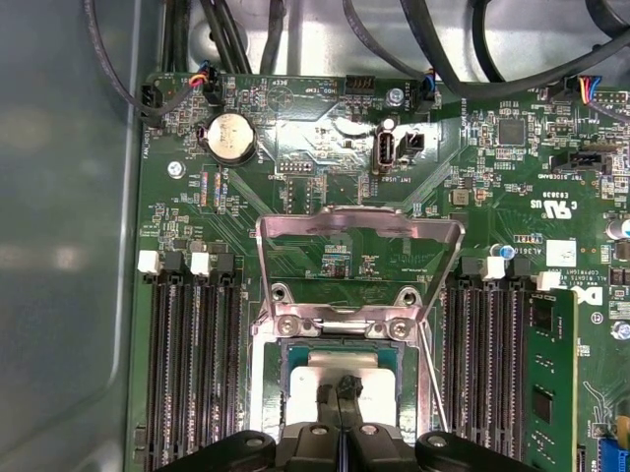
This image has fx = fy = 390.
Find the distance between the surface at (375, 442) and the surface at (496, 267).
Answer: About 86 mm apart.
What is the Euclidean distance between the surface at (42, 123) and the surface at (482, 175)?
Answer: Around 164 mm, point to point.
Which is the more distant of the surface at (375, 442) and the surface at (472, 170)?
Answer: That would be the surface at (472, 170).
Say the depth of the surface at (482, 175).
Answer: It's about 171 mm away.
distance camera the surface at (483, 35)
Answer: About 178 mm from the camera.
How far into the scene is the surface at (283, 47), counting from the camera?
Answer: It's roughly 188 mm from the lens.
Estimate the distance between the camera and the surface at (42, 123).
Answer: Its depth is about 112 mm.
